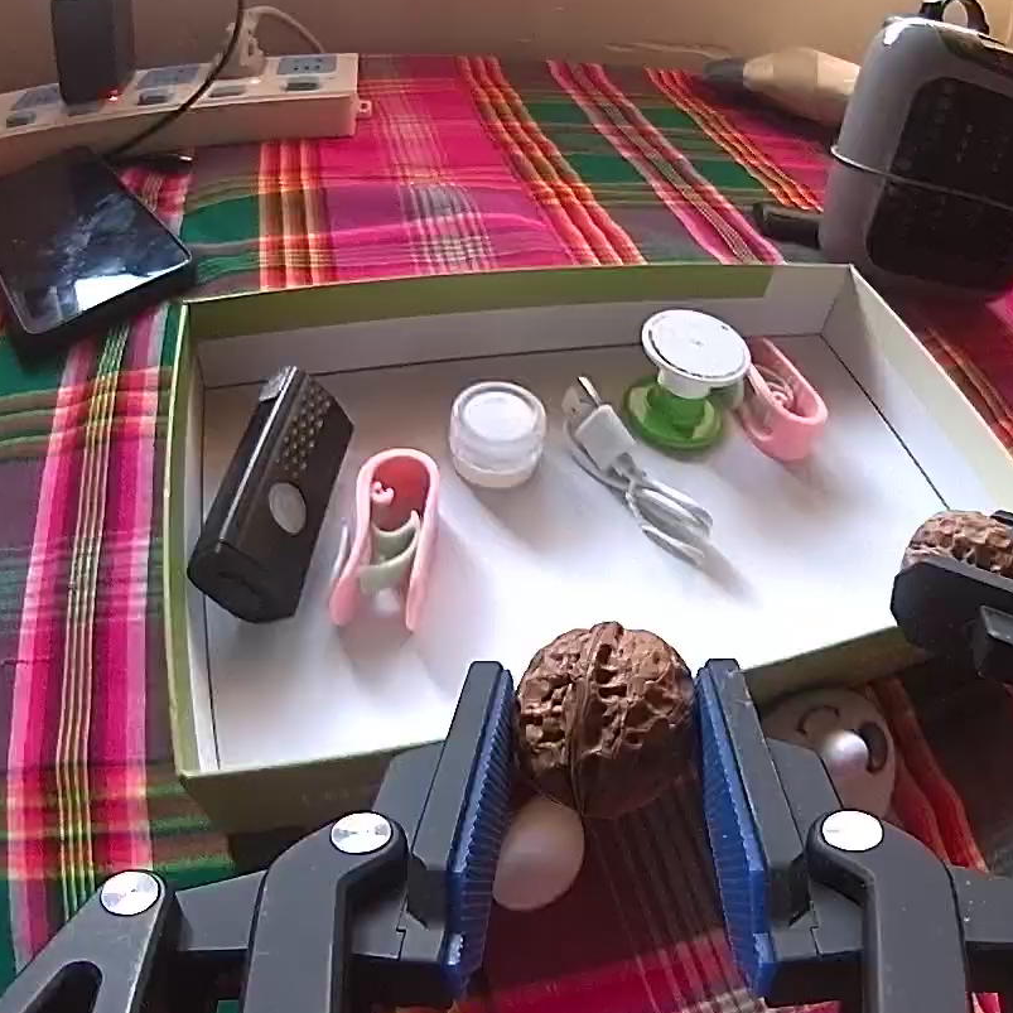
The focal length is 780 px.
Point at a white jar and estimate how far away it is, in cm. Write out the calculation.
Location: (496, 434)
Edge pixels: (497, 381), (497, 490)
Span in the image = 490 - 381 = 109 px
Real span: about 3.2 cm
Depth = focal length * real span / span in the image = 780 * 3.2 / 109 = 22.9 cm
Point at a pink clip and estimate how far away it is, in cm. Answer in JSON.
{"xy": [385, 551], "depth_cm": 19.1}
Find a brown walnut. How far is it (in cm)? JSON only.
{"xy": [603, 734], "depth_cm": 10.8}
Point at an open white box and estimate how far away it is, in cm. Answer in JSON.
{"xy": [906, 438], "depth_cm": 27.0}
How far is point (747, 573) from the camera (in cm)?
22.0
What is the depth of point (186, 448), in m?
0.186
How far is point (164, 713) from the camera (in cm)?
15.8
